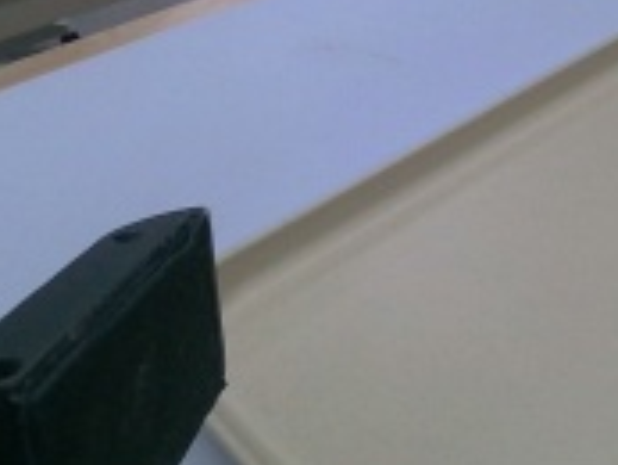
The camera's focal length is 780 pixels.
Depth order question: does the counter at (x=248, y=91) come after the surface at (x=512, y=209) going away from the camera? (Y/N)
Y

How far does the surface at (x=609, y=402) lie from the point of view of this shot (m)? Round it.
0.17 meters

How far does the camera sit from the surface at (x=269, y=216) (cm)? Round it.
27 centimeters

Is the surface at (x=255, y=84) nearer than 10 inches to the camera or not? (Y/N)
N

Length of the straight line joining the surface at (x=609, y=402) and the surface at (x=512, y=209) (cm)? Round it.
8 centimeters

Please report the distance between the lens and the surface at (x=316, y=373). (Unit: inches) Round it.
8 inches

